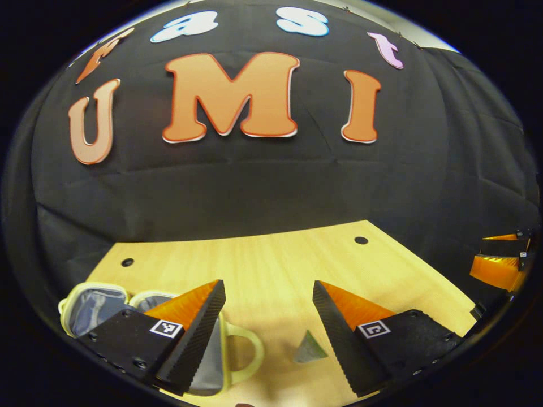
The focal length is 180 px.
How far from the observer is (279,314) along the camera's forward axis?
0.343m

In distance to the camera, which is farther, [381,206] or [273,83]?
[381,206]

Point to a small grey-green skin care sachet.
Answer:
(310, 347)

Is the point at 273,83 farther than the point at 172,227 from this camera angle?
No

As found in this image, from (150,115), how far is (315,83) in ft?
1.558

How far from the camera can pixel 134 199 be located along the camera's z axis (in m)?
0.499

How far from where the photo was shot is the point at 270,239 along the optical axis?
2.151ft

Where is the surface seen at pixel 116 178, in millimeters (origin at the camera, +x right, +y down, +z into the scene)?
(-519, -100, 438)

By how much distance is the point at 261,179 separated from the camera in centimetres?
55.0

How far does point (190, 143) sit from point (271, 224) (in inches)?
16.21

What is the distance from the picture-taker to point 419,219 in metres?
0.798

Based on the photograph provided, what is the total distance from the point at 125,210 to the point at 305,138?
27.11 inches

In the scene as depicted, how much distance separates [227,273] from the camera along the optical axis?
483 millimetres

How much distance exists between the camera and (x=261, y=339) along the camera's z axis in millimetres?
273

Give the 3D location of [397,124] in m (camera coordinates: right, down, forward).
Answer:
(0.491, -0.354, 0.514)

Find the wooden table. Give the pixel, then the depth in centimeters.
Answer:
(270,265), 51.7 centimeters

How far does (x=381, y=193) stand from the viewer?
2.199 feet

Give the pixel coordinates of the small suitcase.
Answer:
[89, 308]

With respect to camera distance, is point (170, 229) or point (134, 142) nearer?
point (134, 142)

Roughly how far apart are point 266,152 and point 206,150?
0.173 m
